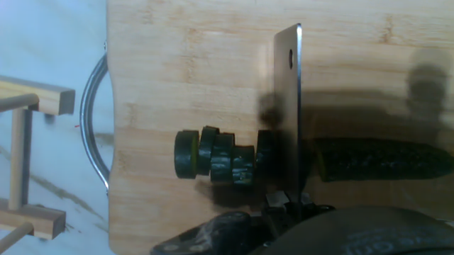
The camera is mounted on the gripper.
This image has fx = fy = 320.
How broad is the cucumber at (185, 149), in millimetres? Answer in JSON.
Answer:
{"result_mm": 17}
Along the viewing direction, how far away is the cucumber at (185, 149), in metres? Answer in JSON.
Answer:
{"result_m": 0.227}
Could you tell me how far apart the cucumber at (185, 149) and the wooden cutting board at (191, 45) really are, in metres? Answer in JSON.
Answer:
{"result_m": 0.078}
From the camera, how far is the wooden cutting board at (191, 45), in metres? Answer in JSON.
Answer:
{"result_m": 0.239}
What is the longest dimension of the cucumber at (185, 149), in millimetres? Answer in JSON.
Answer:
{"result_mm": 35}
